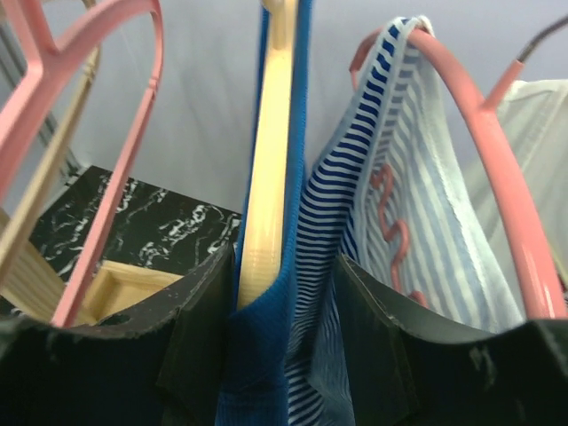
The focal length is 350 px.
| sideways offset of the striped cloth at (393, 123) from fingertips | right 6.4 cm |
| the plain blue garment at (253, 398) left-right relation to gripper | left |
